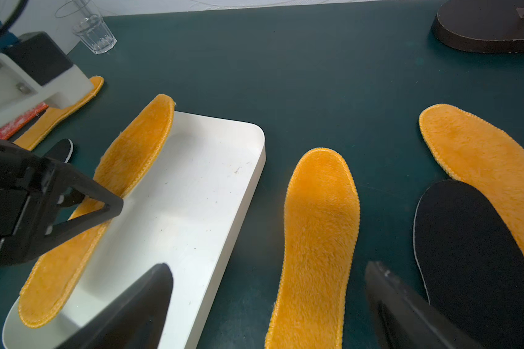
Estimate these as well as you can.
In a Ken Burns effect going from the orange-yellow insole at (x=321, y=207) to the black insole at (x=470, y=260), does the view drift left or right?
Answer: right
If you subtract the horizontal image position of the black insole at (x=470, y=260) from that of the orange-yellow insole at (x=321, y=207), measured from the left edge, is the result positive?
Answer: no
